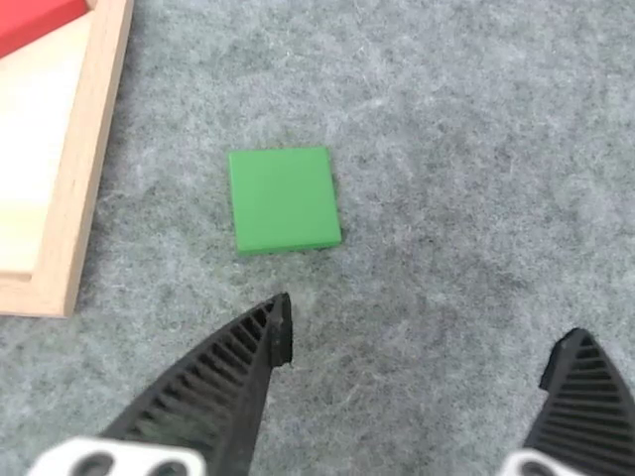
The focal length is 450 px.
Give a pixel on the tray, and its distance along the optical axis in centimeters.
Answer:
(83,169), 14.6 centimeters

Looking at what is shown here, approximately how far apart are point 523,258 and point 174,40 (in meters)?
0.159

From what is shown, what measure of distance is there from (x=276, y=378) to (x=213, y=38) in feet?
0.427

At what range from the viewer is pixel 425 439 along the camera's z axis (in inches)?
5.99

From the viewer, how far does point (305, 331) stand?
0.154 metres

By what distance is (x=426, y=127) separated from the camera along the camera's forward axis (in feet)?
0.601

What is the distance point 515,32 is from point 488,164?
68mm

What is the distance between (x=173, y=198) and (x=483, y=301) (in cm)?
11.9

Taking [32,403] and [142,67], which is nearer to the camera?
[32,403]

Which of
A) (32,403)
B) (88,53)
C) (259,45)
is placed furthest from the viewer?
(259,45)

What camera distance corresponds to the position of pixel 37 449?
0.132 meters

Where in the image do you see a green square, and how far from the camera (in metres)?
[284,198], 0.156 metres

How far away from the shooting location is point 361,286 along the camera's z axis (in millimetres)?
162

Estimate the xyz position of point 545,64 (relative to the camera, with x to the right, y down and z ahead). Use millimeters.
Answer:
(103, -75, 201)

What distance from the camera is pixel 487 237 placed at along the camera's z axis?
0.175m

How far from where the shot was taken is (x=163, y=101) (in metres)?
0.167

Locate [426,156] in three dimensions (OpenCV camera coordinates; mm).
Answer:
(45, -31, 180)

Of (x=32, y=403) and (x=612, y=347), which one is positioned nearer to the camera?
(x=32, y=403)

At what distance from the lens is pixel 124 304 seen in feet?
0.482
